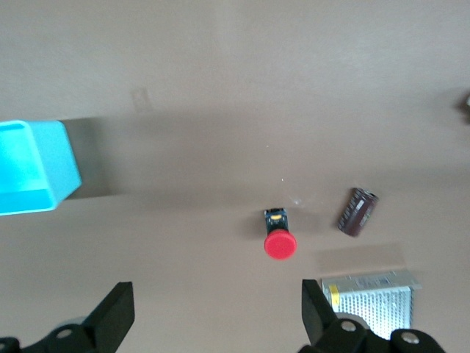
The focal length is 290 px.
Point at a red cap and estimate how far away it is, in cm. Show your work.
Location: (280, 243)
Opposite edges: (264, 244), (296, 244)
Span in the image = 296 − 264 = 32 px
Real span ≈ 3.7 cm
Depth = focal length × real span / span in the image = 290 × 3.7 / 32 = 33.5 cm
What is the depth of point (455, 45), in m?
0.330
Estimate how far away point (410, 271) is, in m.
0.424
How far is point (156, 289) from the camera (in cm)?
45.6
